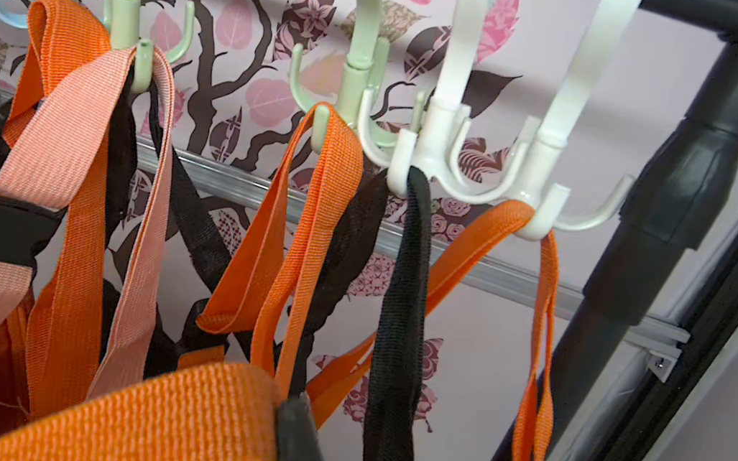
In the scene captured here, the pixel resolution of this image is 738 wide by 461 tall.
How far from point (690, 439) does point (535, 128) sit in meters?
0.56

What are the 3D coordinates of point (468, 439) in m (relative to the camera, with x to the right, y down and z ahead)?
(0.124, 0.260, 0.744)

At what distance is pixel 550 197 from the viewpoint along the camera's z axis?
233 millimetres

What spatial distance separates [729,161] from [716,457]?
1.691ft

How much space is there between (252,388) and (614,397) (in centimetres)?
70.3

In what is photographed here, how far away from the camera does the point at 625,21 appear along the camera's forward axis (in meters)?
0.18

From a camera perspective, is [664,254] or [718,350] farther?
[718,350]

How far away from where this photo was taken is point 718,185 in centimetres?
21.5

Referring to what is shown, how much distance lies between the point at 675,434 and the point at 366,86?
609 millimetres

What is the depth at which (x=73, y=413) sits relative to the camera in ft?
0.28

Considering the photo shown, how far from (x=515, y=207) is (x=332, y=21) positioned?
13.71 inches

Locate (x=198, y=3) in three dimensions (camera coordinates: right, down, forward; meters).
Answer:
(-0.186, -0.232, 0.480)

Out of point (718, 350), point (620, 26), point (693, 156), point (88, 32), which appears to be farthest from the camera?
point (718, 350)

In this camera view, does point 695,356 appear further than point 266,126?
Yes

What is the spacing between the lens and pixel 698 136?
0.21m

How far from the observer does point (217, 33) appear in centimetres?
49.6

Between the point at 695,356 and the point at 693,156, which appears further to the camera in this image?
the point at 695,356

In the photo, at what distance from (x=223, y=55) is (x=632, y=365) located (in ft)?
1.96

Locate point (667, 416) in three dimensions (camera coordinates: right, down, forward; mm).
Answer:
(325, 188, 659)

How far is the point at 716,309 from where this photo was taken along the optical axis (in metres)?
0.61

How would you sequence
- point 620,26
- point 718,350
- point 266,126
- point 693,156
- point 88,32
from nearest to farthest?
point 620,26 → point 693,156 → point 88,32 → point 266,126 → point 718,350

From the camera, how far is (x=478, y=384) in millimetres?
707

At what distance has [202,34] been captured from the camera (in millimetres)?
496
